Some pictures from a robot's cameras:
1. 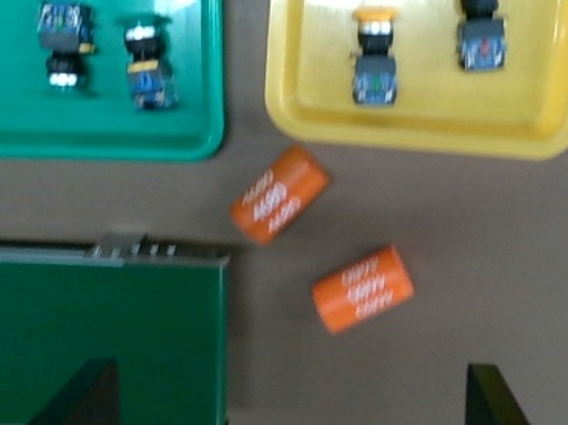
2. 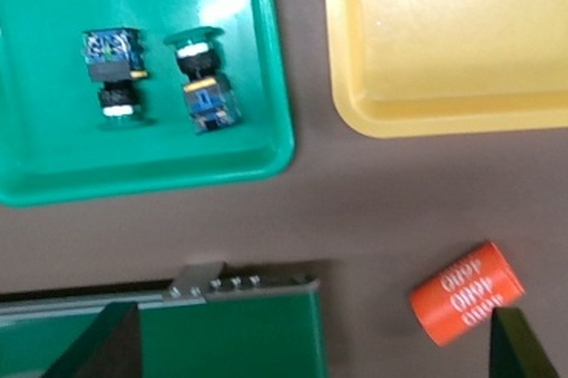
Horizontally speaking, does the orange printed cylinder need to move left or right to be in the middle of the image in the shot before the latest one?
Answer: left
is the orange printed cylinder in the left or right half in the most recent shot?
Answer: right
